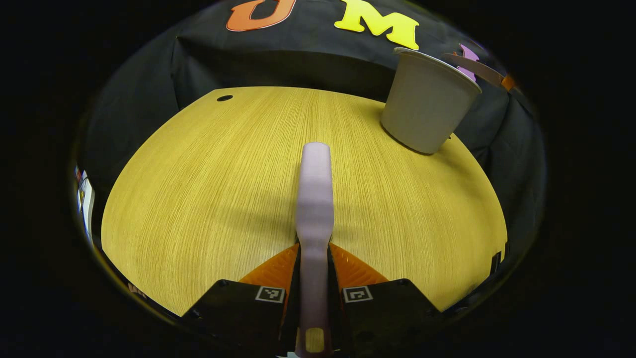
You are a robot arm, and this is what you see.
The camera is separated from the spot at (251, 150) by 9 in.
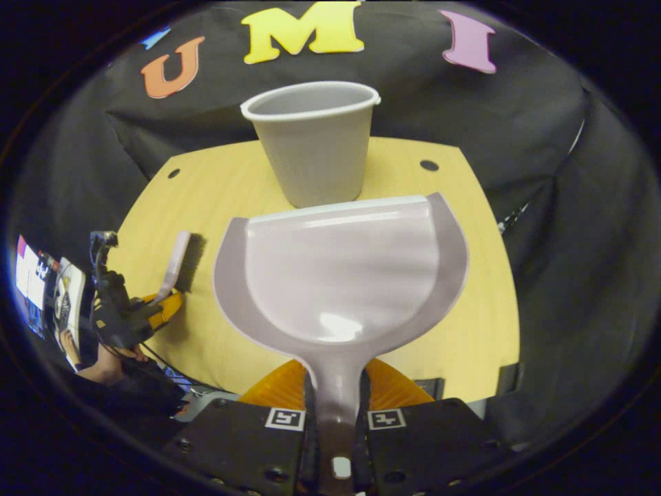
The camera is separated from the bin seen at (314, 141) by 11 in.
